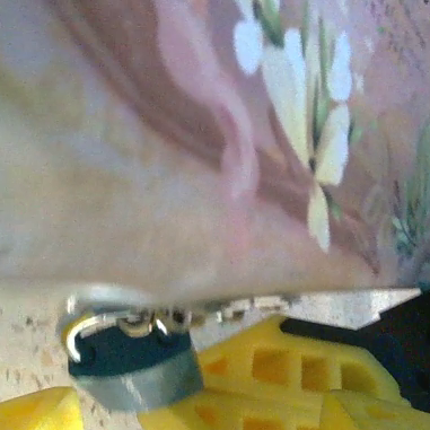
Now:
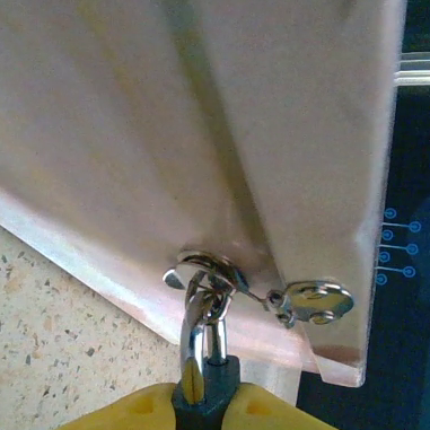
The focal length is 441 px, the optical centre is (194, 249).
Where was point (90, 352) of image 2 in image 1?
hidden
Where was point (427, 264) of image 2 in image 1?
out of view
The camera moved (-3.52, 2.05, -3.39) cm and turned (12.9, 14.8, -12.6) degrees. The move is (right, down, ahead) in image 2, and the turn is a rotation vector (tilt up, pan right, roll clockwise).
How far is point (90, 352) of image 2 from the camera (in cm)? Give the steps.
Same point in image 1: hidden, so can't triangulate
Estimated depth ~ 15.7 cm
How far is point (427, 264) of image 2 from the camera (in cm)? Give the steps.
Same point in image 1: out of view, so can't triangulate
Estimated depth ~ 67.9 cm
